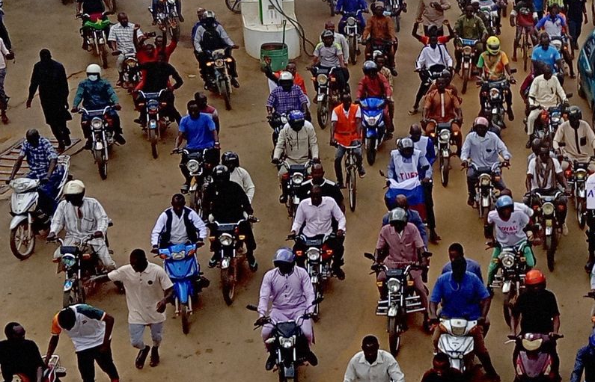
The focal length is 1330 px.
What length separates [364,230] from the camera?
16.5 metres

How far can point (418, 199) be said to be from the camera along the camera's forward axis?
15272mm

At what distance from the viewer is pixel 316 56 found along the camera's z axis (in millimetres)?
19967

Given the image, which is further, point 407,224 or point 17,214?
point 17,214

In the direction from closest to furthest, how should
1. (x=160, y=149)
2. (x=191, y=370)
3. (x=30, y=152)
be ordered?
(x=191, y=370), (x=30, y=152), (x=160, y=149)

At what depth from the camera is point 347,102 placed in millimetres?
17126

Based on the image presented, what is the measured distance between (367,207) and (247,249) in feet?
8.57

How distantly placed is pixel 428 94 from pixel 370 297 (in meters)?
4.01

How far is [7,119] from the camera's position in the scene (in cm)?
2083

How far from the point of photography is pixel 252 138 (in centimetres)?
1977

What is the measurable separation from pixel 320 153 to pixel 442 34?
332cm

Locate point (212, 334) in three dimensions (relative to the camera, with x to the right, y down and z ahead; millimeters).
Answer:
(-891, 1503, 14019)

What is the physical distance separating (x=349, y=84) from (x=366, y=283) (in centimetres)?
573

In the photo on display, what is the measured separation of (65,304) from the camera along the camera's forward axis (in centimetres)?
1448

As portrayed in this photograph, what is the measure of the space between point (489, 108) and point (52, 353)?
8923mm

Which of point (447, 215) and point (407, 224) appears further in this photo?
point (447, 215)

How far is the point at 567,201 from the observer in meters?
16.0

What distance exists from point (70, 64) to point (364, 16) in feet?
17.2

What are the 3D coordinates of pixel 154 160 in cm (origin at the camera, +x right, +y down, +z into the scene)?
(-201, -43, 1887)

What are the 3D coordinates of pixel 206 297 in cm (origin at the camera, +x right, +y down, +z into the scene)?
(-101, 118, 1479)

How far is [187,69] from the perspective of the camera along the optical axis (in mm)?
23212

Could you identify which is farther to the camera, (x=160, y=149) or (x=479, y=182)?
(x=160, y=149)

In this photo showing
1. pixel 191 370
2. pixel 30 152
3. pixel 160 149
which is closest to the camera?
pixel 191 370
